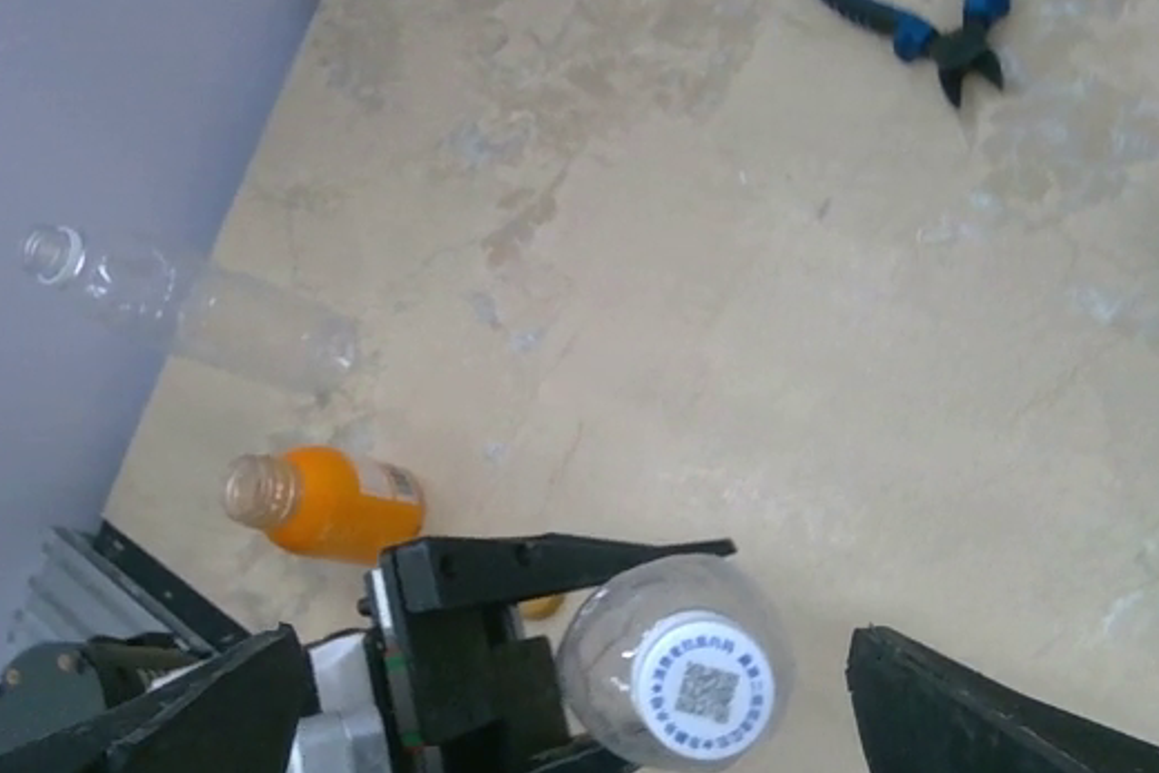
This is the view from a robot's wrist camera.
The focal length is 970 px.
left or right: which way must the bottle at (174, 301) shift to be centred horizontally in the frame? right
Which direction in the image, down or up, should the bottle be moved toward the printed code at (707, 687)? down
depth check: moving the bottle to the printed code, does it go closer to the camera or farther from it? closer
